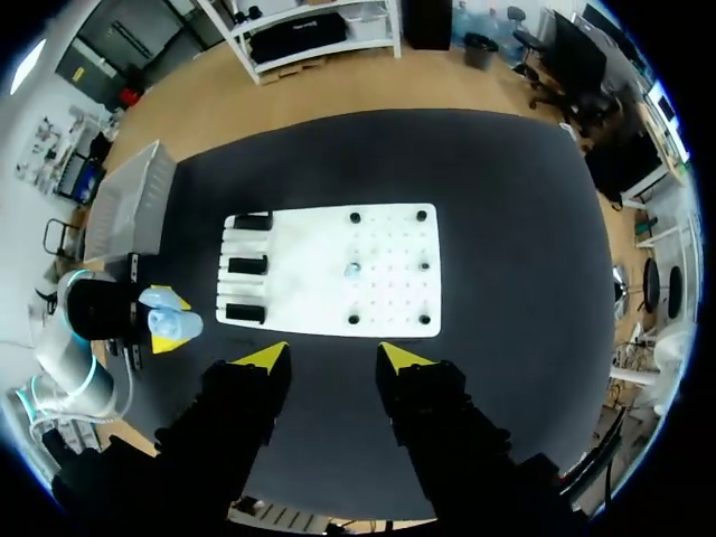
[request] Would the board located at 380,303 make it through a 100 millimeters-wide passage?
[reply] No.
